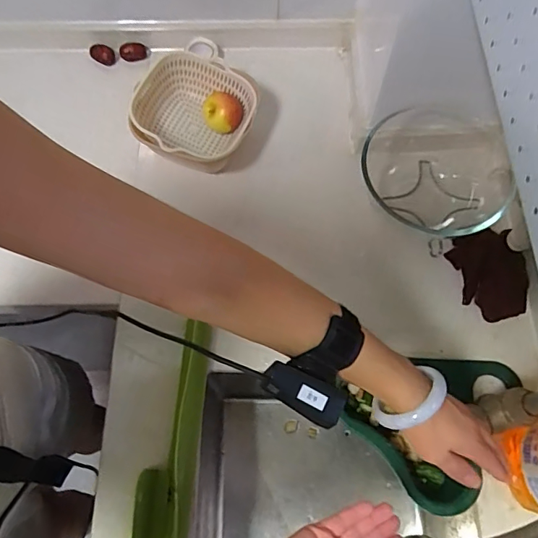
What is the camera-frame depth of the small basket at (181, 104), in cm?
75.8
